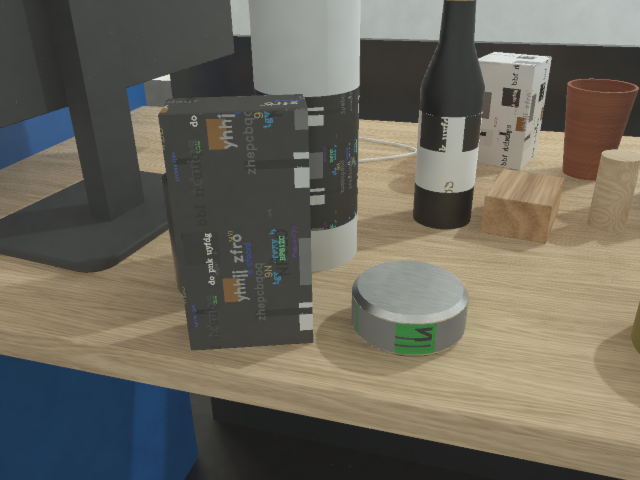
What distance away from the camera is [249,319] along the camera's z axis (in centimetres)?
41.6

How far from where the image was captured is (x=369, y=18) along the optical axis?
148.24 inches

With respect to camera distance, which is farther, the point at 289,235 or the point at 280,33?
the point at 280,33

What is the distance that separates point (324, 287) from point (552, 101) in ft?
2.29

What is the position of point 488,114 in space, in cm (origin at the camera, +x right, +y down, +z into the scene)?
(21.2, -15.8, 74.1)

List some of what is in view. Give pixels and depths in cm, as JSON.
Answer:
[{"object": "box", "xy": [241, 217], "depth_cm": 38.1}, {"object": "block", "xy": [522, 205], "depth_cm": 55.9}]

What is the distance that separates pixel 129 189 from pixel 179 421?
89.0 centimetres

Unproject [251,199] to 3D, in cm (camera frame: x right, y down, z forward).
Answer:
(-4.4, -2.6, 37.6)

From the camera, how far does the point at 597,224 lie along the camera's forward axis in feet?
1.93

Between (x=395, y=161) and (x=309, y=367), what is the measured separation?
43.7 centimetres

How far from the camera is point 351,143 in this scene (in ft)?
1.61

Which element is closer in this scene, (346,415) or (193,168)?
(193,168)

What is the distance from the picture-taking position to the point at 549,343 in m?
0.43

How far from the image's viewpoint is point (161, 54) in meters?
0.67

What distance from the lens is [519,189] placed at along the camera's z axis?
0.58 m

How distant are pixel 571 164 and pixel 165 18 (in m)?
0.51

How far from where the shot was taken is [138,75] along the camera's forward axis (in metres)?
0.64

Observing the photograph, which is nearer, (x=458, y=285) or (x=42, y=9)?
(x=458, y=285)
